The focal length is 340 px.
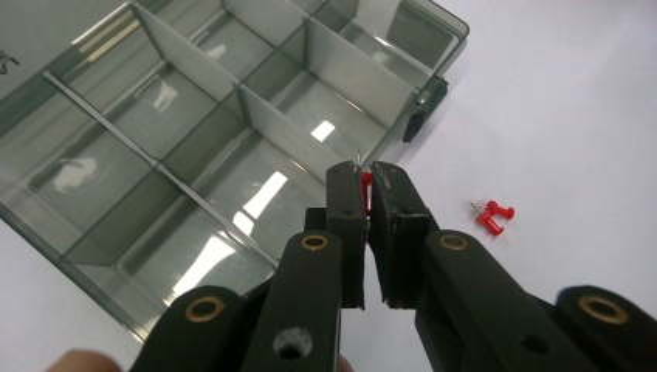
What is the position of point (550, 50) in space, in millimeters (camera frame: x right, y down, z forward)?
(149, -91, 223)

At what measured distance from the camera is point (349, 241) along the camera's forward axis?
7.3 centimetres

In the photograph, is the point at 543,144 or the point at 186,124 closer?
the point at 186,124

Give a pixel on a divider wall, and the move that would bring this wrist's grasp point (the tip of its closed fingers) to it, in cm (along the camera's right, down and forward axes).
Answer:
(287,135), offset (-2.9, -2.5, 4.5)

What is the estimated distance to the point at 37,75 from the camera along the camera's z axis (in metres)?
0.136

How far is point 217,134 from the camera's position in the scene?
0.159 meters

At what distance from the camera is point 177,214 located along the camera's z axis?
0.168 metres

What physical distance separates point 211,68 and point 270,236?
0.276 feet

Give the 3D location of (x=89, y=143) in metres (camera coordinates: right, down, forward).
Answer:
(-0.124, -0.022, 0.173)

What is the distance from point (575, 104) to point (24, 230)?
292 millimetres

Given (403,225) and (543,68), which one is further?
(543,68)

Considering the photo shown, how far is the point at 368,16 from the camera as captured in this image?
20.0 centimetres

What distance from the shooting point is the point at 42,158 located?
0.552 ft

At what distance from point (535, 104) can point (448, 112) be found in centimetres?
5.9

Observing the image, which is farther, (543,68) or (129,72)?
(543,68)

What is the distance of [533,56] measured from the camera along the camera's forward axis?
0.220 meters

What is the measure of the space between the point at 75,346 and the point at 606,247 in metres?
0.277

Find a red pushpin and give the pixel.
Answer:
(366,189)

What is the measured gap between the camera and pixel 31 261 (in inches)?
6.17
